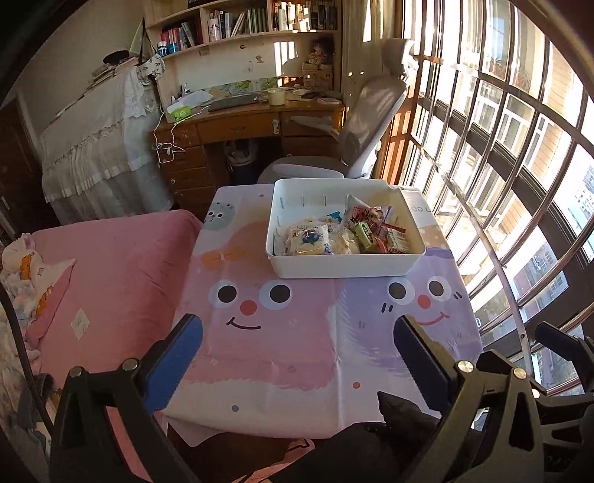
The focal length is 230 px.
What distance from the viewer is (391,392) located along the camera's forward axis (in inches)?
12.63

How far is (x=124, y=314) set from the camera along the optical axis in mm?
555

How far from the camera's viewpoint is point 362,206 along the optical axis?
1.649 feet

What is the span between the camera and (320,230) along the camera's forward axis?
0.425 meters

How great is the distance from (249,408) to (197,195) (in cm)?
149.9

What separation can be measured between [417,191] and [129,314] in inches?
39.57

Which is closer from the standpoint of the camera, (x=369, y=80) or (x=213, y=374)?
(x=213, y=374)

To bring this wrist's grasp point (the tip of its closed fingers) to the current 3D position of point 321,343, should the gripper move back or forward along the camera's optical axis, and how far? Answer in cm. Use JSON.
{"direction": "forward", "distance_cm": 26.0}

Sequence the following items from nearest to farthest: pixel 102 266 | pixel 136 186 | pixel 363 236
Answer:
pixel 363 236
pixel 102 266
pixel 136 186

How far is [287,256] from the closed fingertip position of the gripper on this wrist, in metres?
0.278

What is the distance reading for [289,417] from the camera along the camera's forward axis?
0.309 metres

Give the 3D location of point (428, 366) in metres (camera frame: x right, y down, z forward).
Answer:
(0.054, 0.047, 0.073)

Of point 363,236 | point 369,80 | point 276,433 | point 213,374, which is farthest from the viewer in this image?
point 369,80

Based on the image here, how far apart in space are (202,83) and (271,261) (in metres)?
1.677

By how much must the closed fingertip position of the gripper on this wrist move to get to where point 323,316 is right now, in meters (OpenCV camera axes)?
(0.053, 0.089, 0.293)

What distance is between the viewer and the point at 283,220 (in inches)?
23.07

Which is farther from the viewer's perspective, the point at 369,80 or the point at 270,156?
the point at 270,156

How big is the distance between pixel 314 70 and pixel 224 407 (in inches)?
67.26

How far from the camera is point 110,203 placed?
50.97 inches

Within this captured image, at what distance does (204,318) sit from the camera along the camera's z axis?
0.429m

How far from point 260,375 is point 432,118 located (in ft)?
3.198

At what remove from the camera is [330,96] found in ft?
3.690

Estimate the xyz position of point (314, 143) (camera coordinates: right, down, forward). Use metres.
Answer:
(0.105, -0.618, 1.194)

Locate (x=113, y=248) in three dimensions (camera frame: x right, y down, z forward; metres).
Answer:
(-0.752, -0.015, 0.724)

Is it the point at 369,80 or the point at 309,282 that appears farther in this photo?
the point at 369,80

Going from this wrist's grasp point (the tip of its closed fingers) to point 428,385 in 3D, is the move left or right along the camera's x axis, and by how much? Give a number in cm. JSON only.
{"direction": "right", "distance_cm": 5.5}

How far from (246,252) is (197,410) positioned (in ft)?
1.193
